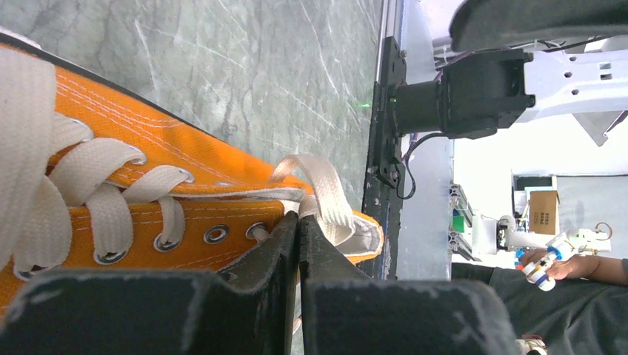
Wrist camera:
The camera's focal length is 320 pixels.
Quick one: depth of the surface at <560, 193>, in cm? Somewhere near 225.2 cm.
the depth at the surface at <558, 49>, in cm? Roughly 31.6 cm from the viewpoint.
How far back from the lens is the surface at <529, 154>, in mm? It's roughly 1942 mm from the lens.
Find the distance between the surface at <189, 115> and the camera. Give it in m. Approximately 0.170 m.
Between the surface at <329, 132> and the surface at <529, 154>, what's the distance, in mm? Close to 2107 mm.
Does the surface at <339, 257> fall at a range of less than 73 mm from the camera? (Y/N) N.
